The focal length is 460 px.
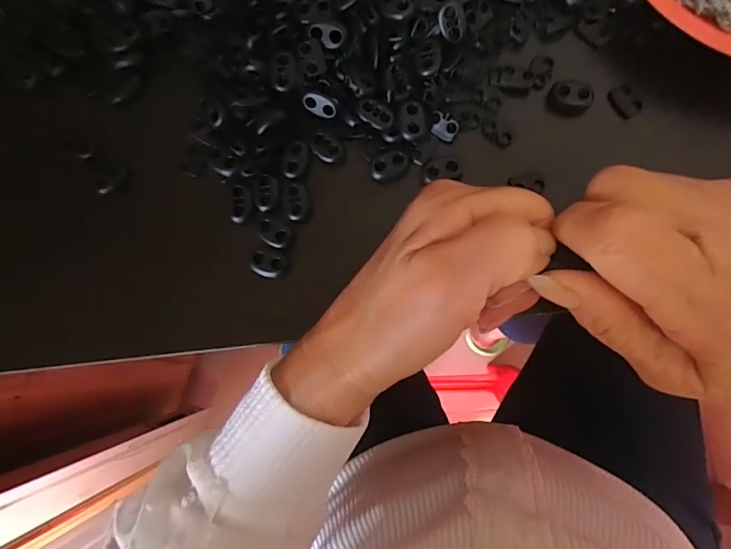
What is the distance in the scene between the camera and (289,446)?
179mm

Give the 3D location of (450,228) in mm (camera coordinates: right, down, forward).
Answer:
(30, -16, 163)

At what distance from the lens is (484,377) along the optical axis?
2.912ft

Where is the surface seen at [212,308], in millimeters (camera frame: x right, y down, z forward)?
(-220, 49, 661)

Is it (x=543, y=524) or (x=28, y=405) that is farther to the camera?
(x=28, y=405)

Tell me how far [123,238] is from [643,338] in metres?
0.545

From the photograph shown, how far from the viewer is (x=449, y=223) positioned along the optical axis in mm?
164

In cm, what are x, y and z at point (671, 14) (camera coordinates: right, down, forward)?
(14.7, -12.5, 22.1)

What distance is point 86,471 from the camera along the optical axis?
544mm

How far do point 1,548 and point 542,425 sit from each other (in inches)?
21.78

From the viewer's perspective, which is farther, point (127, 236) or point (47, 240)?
point (127, 236)

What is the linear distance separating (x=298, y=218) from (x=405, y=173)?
0.063 meters

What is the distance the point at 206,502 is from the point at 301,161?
0.168 metres

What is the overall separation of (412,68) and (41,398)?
0.623m

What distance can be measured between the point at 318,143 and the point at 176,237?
0.436 metres

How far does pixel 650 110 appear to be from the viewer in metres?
0.260

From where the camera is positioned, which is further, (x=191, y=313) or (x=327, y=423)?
(x=191, y=313)

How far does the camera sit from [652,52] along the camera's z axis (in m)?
0.248

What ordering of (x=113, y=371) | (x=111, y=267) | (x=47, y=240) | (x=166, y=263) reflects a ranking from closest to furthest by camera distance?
(x=47, y=240), (x=111, y=267), (x=166, y=263), (x=113, y=371)

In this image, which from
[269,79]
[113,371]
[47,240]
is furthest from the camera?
[113,371]

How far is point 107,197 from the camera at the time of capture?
519 mm

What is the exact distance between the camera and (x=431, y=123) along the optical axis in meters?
0.247

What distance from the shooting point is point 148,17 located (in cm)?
25.6
